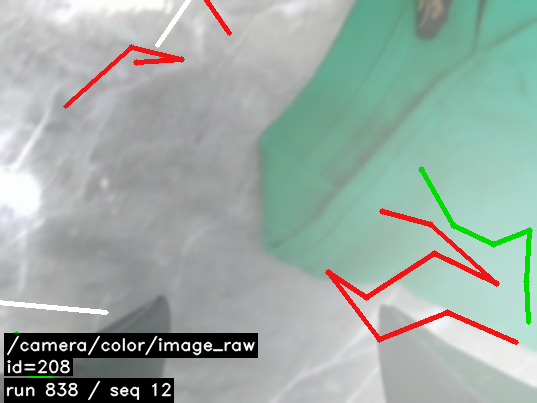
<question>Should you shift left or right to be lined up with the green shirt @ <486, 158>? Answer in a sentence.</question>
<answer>Horizontally, the green shirt @ <486, 158> is offset from the gripper to the right.</answer>
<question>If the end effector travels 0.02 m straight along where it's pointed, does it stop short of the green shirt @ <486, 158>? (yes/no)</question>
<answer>Yes</answer>
